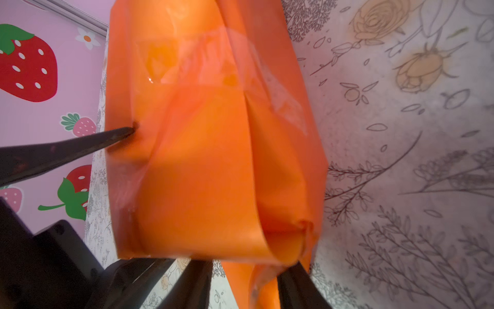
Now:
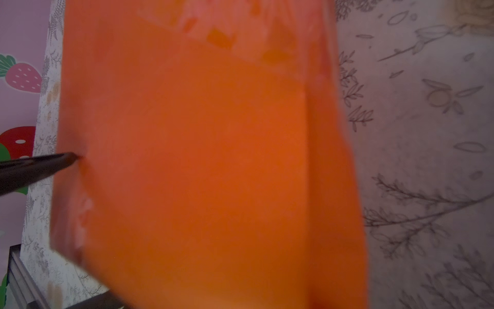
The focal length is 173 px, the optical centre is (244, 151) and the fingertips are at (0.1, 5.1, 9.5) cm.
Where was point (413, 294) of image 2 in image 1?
[354, 252]
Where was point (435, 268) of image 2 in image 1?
[367, 228]
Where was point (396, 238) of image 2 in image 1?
[337, 208]
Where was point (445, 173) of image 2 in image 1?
[364, 150]
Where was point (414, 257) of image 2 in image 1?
[351, 222]
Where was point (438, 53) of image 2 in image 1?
[347, 63]
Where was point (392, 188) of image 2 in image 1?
[330, 168]
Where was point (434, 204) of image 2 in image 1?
[359, 176]
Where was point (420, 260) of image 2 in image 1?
[356, 223]
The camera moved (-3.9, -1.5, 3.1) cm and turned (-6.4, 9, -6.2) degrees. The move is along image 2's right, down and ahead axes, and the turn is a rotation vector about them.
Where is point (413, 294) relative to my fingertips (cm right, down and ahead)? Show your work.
In image 1: (354, 252)
Lens distortion: small
Without the rotation = (354, 252) rotated by (6.4, -9, 6.2) degrees = (306, 230)
Parallax in x = 306 - 413 = -107 px
Pixels from centre = 306 - 244 = 62 px
Depth = (focal length * move right - pixels from centre * move ahead) / parallax = (173 * (-3.9) - 62 * 3.1) / (-107) = (-674.7 - 192.2) / (-107) = -866.9 / (-107) = 8.1 cm
Right of the camera: about 8.0 cm
Down from the camera: about 6.2 cm
From the fingertips = (right, down, depth) - fingertips = (8.0, 6.2, 8.1) - (0.1, 5.1, 9.5) = (7.9, 1.1, -1.4) cm
Is that point where the fingertips would close? no
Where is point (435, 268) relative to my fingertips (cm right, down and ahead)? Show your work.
In image 1: (367, 228)
Lens distortion: small
Without the rotation = (367, 228) rotated by (6.4, -9, 6.2) degrees = (319, 210)
Parallax in x = 319 - 435 = -116 px
Pixels from centre = 319 - 244 = 75 px
Depth = (focal length * move right - pixels from centre * move ahead) / parallax = (173 * (-3.9) - 75 * 3.1) / (-116) = (-674.7 - 232.5) / (-116) = -907.2 / (-116) = 7.8 cm
Right of the camera: about 8.7 cm
Down from the camera: about 5.0 cm
From the fingertips = (right, down, depth) - fingertips = (8.7, 5.0, 7.8) - (0.1, 5.1, 9.5) = (8.6, -0.1, -1.7) cm
Is that point where the fingertips would close? no
